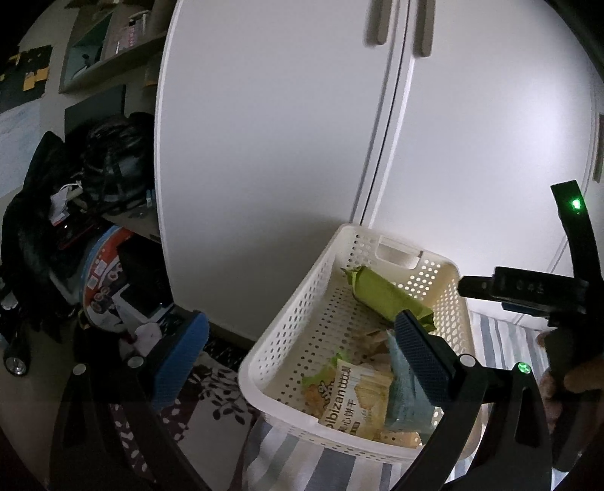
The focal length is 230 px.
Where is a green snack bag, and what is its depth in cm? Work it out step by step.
Pixel: (381, 295)
Opposite edges: (379, 316), (398, 287)
Apparent span = √((398 − 379)² + (316 − 287)²) = 35 px
Actual span ≈ 4.4 cm
Distance from the camera = focal length × actual span ÷ apparent span = 230 × 4.4 ÷ 35 = 28.9 cm
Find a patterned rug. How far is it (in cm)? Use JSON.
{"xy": [211, 400], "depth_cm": 50.9}
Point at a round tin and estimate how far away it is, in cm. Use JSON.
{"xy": [106, 272], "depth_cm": 64.4}
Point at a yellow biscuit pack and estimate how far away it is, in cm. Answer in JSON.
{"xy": [351, 397], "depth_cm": 15.3}
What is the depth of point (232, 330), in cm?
62.3
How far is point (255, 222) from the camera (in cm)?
42.8
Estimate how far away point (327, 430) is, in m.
0.112
